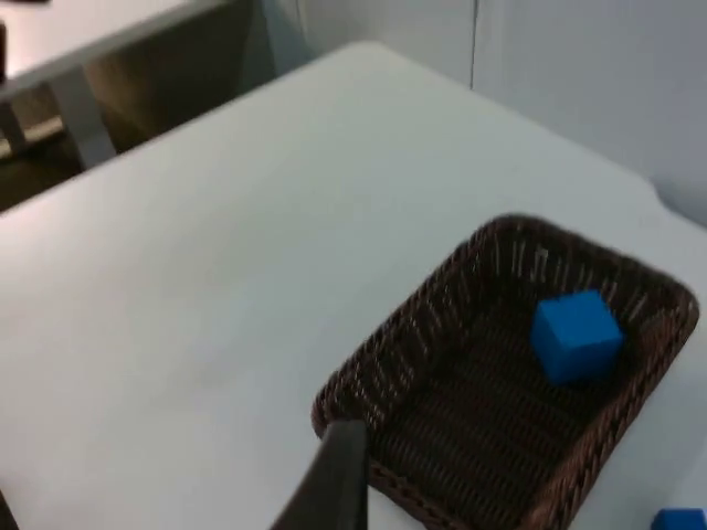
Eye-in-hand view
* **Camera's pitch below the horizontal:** 45°
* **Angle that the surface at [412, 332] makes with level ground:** 72°
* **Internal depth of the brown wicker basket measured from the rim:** 5.9 centimetres
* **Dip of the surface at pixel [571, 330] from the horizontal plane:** 2°
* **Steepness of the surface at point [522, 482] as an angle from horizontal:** 1°
